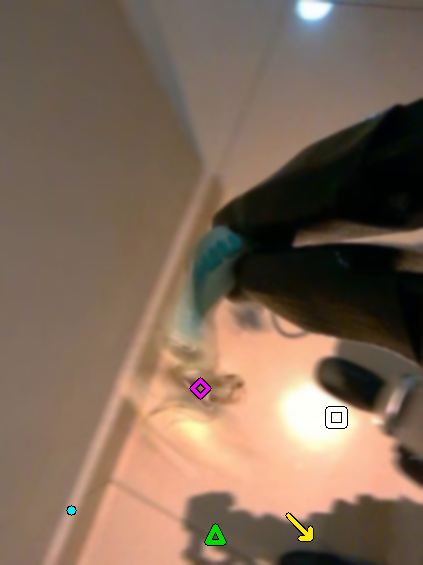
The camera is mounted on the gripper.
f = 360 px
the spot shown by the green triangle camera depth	655 mm
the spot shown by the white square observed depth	650 mm
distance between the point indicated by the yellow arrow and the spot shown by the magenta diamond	320 mm
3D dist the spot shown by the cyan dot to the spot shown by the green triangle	263 mm
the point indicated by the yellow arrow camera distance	623 mm
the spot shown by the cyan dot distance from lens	613 mm
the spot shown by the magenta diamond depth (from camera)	699 mm
